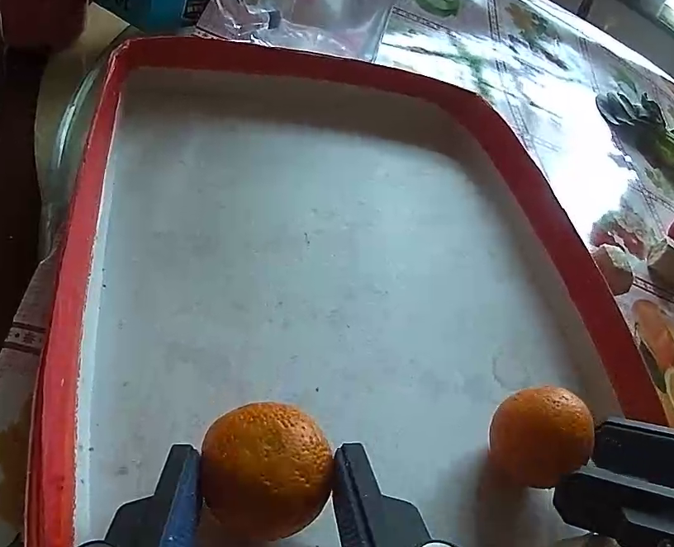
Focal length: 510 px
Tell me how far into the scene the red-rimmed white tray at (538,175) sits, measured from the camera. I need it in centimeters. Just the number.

24.5

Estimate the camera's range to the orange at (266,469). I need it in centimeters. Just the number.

10.6

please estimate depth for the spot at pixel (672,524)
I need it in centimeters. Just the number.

10.0

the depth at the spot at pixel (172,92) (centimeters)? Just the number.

23.3

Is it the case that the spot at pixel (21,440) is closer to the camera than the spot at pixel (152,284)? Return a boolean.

True

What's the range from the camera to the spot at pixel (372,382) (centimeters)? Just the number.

16.6

